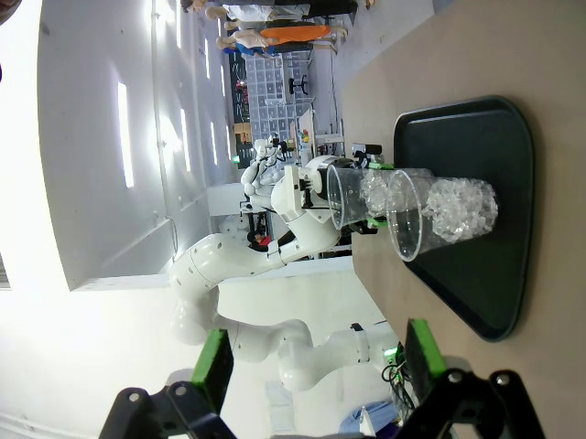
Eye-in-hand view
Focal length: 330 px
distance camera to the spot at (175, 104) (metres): 4.38
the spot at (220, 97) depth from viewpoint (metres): 6.49
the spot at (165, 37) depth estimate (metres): 3.86
